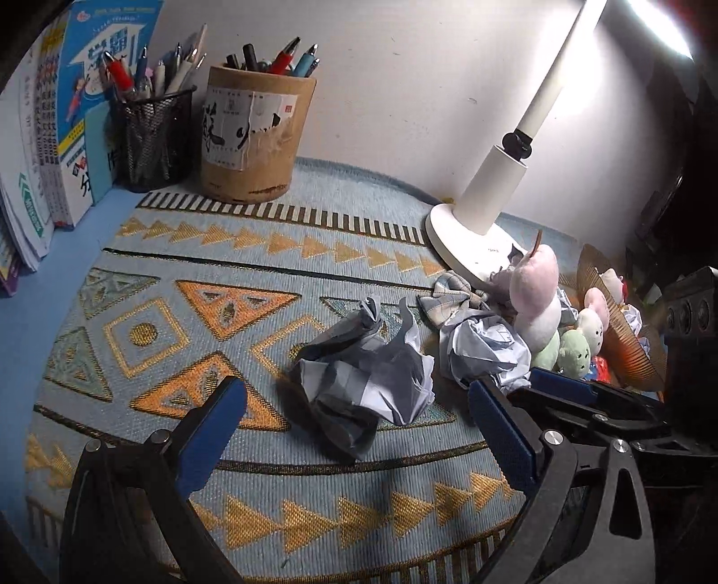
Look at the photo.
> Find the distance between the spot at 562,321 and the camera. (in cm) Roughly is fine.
About 22 cm from the camera.
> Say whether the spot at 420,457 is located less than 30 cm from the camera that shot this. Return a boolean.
True
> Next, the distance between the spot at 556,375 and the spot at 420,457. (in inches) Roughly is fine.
About 4 in apart.
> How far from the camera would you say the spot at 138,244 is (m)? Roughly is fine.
Looks like 0.16 m.
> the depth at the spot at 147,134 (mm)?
Its depth is about 169 mm.
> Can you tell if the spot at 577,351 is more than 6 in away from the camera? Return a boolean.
True
